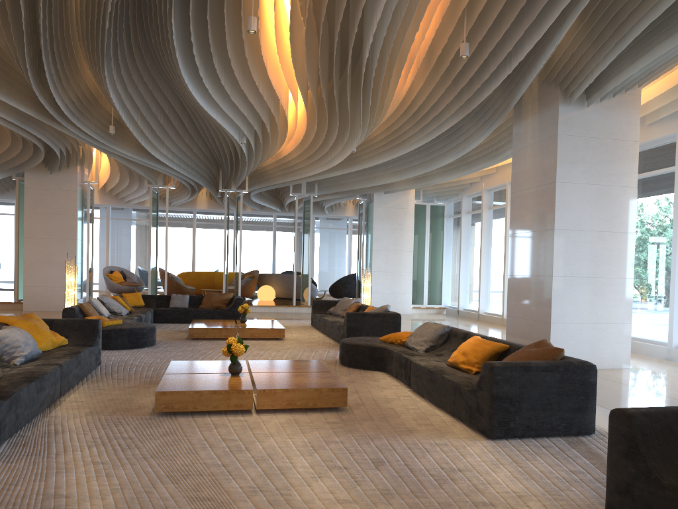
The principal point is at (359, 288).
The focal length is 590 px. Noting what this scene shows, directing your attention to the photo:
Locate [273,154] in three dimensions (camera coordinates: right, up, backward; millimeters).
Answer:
(-2013, 3157, -13814)

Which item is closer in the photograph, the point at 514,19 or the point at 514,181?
the point at 514,19

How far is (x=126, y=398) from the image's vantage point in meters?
5.44

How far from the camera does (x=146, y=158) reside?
42.2 ft

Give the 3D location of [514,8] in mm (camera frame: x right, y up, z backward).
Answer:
(1461, 2623, -5517)

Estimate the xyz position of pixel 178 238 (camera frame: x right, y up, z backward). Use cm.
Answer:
(-715, 195, -2320)

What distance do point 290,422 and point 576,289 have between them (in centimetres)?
481

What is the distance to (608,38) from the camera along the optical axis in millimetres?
6037

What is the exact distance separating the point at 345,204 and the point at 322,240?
5.91 feet

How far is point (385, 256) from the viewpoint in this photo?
17.2 m

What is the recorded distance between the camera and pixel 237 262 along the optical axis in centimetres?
1718

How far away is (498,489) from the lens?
338 centimetres

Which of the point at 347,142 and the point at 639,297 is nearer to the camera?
the point at 639,297

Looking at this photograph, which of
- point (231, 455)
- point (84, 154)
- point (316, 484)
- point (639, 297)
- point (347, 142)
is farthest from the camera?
point (84, 154)

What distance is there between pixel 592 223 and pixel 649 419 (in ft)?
18.1

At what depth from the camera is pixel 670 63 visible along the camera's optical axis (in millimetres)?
7117

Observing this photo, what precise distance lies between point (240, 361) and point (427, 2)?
13.6 feet

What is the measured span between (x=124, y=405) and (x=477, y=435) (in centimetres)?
305

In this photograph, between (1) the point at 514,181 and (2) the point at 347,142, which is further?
(2) the point at 347,142

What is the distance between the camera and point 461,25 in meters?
6.61

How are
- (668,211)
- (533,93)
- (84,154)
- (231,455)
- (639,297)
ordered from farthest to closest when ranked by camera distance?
(84,154), (639,297), (668,211), (533,93), (231,455)

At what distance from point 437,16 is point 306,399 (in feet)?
14.7

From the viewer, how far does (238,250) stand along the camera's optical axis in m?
17.1
